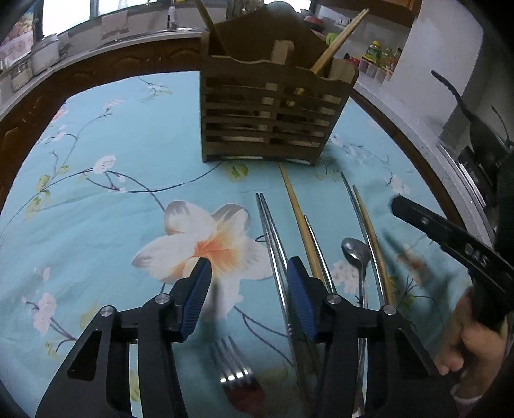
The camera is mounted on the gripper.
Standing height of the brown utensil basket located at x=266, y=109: 108 mm
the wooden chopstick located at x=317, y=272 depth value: 155 mm
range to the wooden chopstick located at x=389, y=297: 148 mm
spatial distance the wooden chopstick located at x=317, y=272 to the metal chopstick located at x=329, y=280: 14 mm
